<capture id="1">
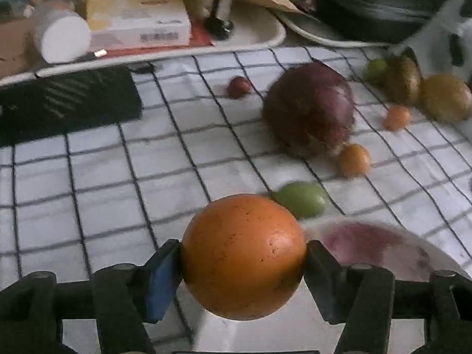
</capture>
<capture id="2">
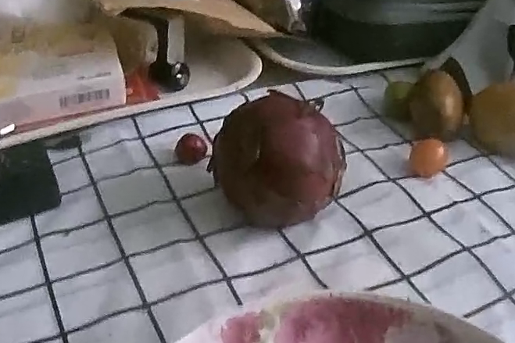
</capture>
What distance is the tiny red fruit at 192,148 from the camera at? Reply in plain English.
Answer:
The depth is 0.393 m.
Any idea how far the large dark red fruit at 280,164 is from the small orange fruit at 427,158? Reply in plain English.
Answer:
Around 0.136 m.
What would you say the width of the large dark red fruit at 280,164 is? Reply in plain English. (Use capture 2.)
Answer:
The large dark red fruit at 280,164: about 0.074 m.
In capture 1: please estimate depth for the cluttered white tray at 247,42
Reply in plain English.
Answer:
The depth is 0.432 m.
